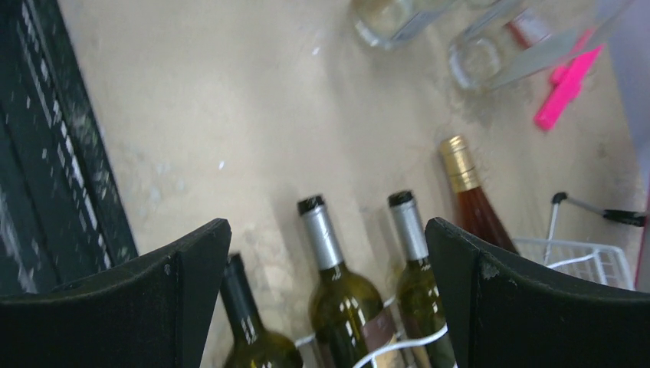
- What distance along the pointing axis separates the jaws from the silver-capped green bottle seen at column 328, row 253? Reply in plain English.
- That'd be 6.7 cm.
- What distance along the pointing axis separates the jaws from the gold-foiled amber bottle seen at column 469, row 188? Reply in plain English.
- That'd be 14.8 cm.
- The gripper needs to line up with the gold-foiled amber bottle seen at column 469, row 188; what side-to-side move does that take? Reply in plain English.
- 15.5 cm right.
